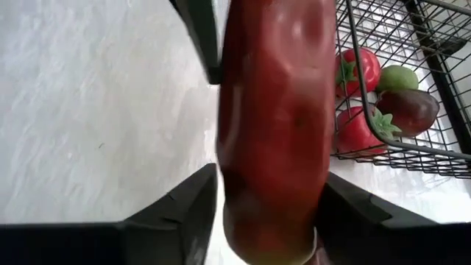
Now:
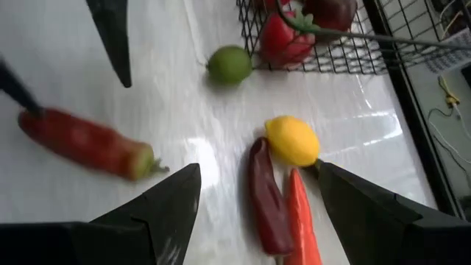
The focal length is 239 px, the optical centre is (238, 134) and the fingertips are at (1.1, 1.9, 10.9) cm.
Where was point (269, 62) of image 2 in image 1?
[338, 149]
